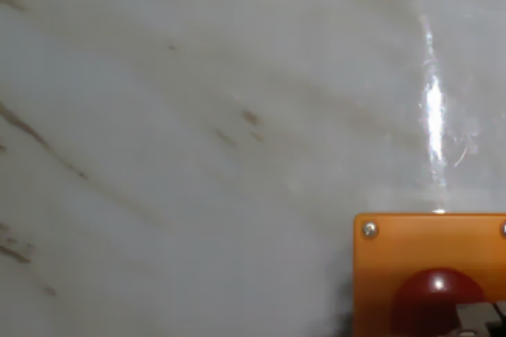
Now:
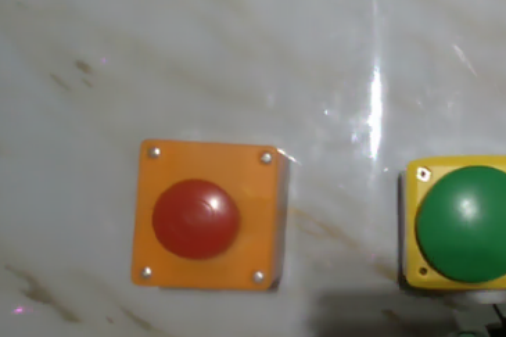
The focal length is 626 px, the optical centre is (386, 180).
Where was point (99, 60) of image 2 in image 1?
[270, 112]
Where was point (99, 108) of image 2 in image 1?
[273, 170]
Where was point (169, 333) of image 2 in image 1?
out of view
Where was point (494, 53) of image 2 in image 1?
out of view
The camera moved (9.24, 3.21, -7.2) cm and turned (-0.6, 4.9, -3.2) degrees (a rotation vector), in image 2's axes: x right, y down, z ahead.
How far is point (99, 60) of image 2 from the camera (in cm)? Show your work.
In image 1: (270, 112)
Lens distortion: small
Corrected for the turn = (270, 112) rotated by (0.6, -4.9, 3.2) degrees = (218, 96)
Shift in x = 218 − 99 = 119 px
Pixels from centre = 218 − 386 = -168 px
Depth = (focal length × move right − pixels from centre × move ahead) / shift = (626 × 9.24 − (-168) × (-7.2)) / 119 = (5784.24 − 1209.6) / 119 = 4574.64 / 119 = 38.4 cm
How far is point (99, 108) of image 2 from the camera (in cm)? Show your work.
In image 1: (273, 170)
Lens distortion: small
Corrected for the turn = (273, 170) rotated by (0.6, -4.9, 3.2) degrees = (218, 155)
Shift in x = 218 − 99 = 119 px
Pixels from centre = 218 − 386 = -168 px
Depth = (focal length × move right − pixels from centre × move ahead) / shift = (626 × 9.24 − (-168) × (-7.2)) / 119 = (5784.24 − 1209.6) / 119 = 4574.64 / 119 = 38.4 cm
